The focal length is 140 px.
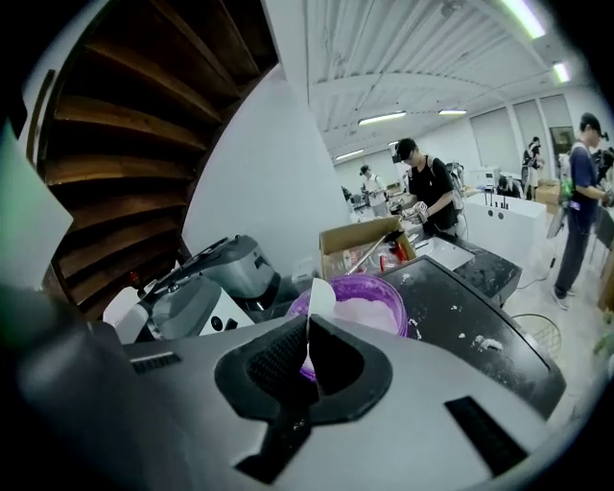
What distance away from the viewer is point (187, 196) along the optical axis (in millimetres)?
1154

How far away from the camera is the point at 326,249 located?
0.952m

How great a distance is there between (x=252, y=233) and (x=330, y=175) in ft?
3.160

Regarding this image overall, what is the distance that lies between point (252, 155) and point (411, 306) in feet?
4.896

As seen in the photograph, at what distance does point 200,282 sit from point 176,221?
135.7 cm

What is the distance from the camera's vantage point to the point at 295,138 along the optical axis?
3.789 feet

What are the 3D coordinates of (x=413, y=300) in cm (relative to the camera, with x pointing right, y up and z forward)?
(26.2, -13.9, 30.5)

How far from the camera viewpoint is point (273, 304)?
41.67 inches

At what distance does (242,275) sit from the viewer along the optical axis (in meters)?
0.896

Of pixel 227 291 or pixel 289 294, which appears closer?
pixel 227 291

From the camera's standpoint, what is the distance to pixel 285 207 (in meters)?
1.359

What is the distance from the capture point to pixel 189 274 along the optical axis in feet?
2.586

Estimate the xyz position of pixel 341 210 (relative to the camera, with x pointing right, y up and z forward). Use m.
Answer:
(0.332, 0.366, 1.472)

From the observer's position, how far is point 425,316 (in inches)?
9.93

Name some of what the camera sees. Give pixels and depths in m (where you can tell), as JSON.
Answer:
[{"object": "spoon", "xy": [321, 298]}, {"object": "bowl", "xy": [374, 305], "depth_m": 0.217}]

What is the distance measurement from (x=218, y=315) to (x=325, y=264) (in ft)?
2.206

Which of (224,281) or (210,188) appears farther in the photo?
(210,188)

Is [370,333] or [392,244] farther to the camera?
[392,244]
